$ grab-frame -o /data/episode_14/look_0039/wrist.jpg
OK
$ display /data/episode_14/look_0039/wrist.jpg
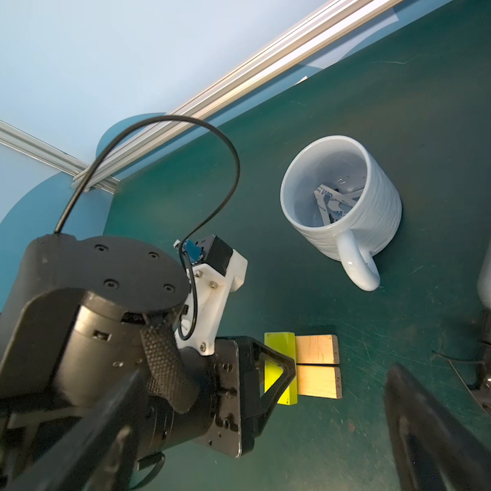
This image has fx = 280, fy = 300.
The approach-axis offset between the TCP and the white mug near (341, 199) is 23.2 cm.
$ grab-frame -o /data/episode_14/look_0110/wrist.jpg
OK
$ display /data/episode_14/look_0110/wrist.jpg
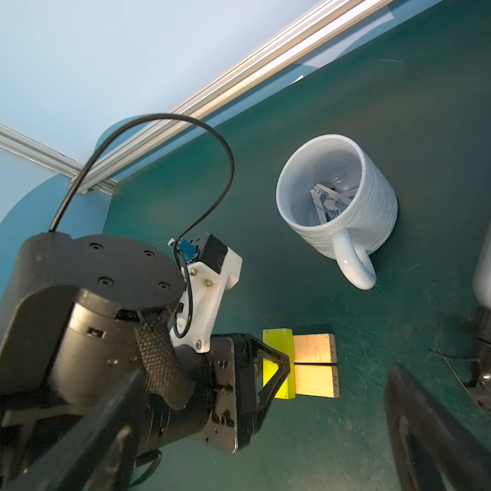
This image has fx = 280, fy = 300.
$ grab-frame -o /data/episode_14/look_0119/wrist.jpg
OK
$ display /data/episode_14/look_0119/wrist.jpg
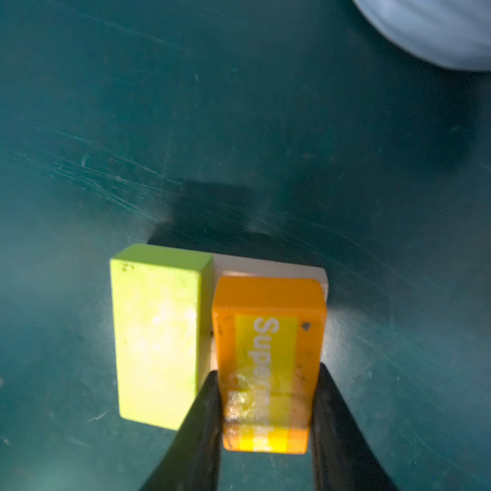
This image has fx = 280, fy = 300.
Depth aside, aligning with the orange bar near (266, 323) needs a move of 0.3 cm right and 3.3 cm up.
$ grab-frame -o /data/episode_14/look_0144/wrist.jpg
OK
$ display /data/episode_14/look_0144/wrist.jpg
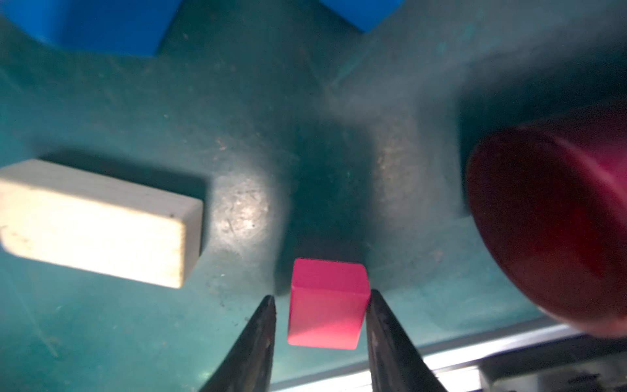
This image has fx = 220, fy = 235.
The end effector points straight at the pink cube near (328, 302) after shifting 0.6 cm right and 0.9 cm up.
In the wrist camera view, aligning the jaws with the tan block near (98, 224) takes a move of 6.9 cm left and 4.4 cm up.
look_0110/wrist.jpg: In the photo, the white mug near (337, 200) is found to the right of the gripper.
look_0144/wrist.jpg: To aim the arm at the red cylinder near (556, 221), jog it 5.2 cm right and 5.9 cm up.
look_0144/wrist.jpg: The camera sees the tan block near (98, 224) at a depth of 7.1 cm.
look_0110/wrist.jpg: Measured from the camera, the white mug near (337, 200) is 31.6 cm away.
